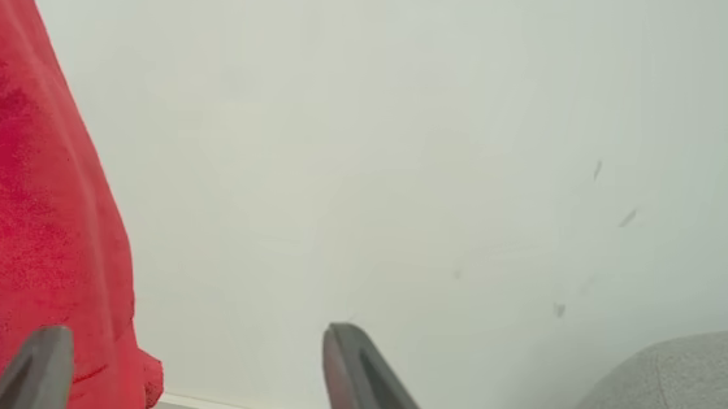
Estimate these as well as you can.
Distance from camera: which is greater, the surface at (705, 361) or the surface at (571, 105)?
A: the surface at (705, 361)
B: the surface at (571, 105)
B
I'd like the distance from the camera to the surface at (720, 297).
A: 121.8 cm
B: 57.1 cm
B
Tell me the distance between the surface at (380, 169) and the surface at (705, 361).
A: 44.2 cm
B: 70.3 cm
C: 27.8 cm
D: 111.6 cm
C
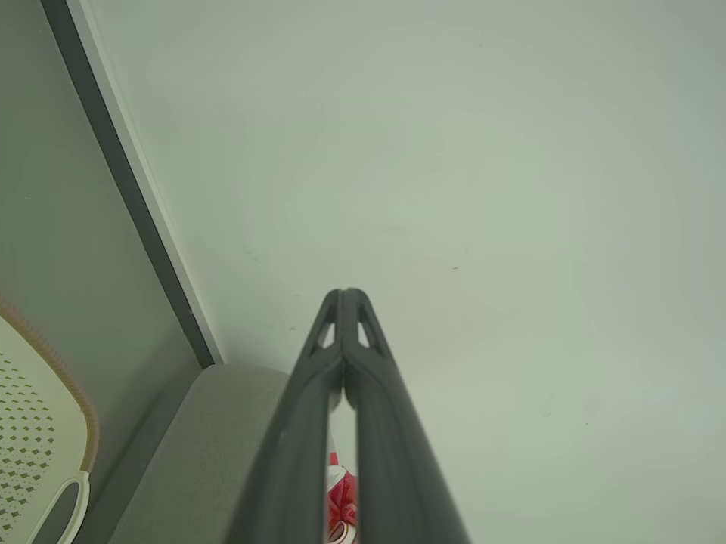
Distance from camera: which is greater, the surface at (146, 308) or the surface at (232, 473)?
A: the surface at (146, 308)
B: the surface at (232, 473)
A
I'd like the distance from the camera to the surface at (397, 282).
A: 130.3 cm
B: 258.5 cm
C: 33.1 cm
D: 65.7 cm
D
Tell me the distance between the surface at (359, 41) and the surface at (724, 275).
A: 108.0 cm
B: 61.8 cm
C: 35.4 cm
B
